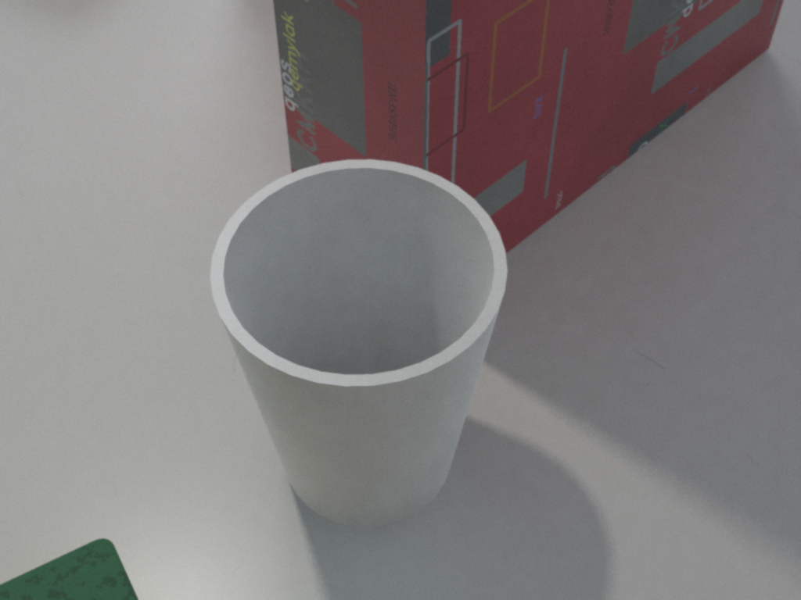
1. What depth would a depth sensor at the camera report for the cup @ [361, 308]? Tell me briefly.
Around 326 millimeters.
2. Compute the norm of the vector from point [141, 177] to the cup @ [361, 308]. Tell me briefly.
Somewhere around 122 millimeters.
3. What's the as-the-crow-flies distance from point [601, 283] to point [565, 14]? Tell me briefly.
94 millimeters or so.
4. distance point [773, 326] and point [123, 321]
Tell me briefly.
Best guess: 203 millimeters.
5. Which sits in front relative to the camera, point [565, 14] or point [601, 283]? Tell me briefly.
Closer: point [565, 14]
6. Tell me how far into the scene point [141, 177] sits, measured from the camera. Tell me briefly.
Approximately 407 millimeters.
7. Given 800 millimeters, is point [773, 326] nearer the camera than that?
yes
